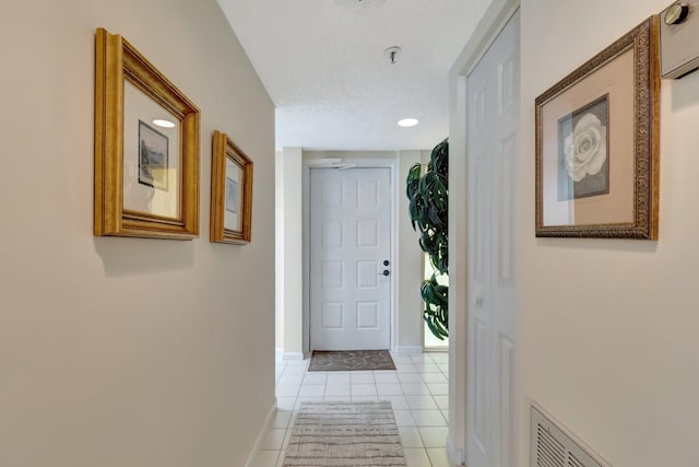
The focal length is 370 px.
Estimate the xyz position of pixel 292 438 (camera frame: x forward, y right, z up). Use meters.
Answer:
(2.40, -0.37, -1.33)

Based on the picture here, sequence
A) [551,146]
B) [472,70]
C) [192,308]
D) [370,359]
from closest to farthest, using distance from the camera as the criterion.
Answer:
[551,146]
[192,308]
[472,70]
[370,359]

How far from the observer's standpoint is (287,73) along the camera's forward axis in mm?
2182

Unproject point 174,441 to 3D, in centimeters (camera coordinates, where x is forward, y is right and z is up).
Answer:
(115, -55, -65)

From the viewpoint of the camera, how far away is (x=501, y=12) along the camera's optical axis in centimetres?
148

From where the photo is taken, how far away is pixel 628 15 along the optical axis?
30.5 inches

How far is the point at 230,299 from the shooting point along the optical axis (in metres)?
1.75

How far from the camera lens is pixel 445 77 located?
2.23m

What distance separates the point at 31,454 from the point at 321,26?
5.76ft

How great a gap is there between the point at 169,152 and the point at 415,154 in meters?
3.31

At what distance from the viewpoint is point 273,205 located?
8.98ft

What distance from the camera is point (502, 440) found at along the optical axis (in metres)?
1.56

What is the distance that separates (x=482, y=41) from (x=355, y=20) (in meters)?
0.58

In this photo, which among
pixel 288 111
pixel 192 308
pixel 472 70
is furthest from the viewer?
pixel 288 111

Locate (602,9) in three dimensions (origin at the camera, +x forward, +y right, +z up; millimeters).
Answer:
(853, 587, 520)

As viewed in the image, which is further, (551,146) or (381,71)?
(381,71)

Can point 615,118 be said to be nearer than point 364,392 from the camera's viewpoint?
Yes

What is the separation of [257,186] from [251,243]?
1.22 feet

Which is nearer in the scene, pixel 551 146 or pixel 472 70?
pixel 551 146

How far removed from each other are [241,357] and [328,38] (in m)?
1.66

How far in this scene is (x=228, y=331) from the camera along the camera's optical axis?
5.63 feet

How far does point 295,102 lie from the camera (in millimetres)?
2633

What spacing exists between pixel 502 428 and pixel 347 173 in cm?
315
